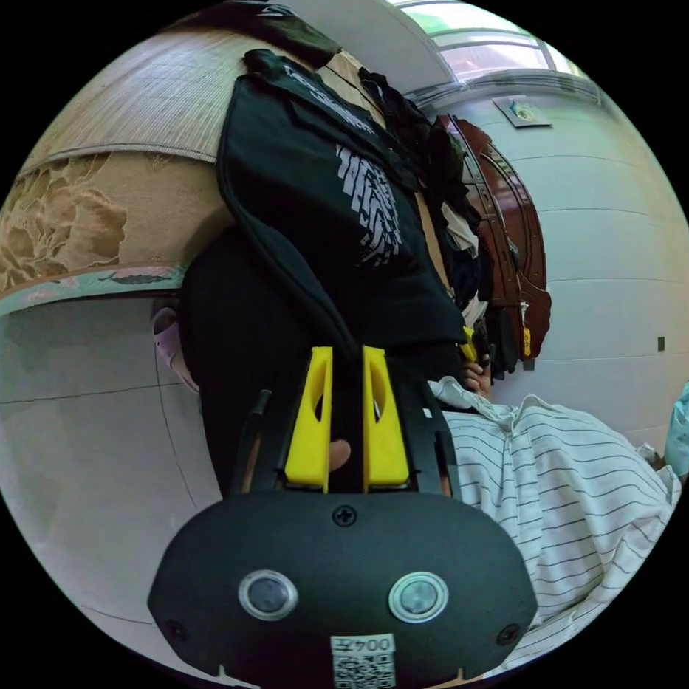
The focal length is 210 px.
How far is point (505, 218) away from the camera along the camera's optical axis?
1.216 metres

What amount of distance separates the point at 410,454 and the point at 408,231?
550 mm

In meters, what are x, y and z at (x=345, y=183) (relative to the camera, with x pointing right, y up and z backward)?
(0.003, 0.287, -0.310)

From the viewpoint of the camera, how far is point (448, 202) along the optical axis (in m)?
0.851

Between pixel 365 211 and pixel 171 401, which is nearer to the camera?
pixel 365 211

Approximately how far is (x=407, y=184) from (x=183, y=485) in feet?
4.185

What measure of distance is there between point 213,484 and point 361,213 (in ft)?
3.162

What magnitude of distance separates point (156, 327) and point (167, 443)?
1.275 feet

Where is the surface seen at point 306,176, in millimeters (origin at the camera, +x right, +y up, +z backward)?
(-54, 240, -240)

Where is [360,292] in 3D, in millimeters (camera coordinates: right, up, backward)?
(33, 106, -418)

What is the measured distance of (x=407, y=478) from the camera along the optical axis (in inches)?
2.37

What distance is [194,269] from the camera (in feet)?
0.677

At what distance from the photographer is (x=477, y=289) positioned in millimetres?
972

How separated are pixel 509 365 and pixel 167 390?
64.66 inches

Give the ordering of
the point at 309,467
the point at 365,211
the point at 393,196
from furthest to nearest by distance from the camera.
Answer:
1. the point at 393,196
2. the point at 365,211
3. the point at 309,467

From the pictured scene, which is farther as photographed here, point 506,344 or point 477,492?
point 506,344

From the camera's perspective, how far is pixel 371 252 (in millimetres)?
376

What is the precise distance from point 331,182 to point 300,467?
0.376m

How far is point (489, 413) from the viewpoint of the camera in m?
0.268

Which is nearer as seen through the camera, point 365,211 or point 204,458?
point 365,211

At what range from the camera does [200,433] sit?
597mm

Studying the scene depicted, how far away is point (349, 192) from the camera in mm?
315

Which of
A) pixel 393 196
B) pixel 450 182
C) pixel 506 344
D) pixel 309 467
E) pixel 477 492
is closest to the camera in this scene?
pixel 309 467
